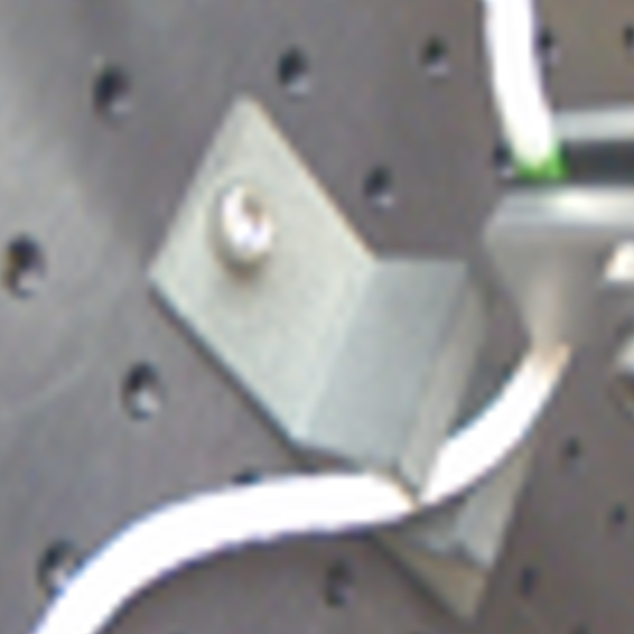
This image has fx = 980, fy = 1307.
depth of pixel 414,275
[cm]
16.6 centimeters
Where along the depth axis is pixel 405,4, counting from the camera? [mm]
182 millimeters
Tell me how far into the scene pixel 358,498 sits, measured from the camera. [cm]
15.4 centimeters
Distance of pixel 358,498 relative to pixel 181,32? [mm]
63 millimeters
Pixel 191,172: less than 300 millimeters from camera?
yes
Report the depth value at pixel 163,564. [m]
0.146 meters
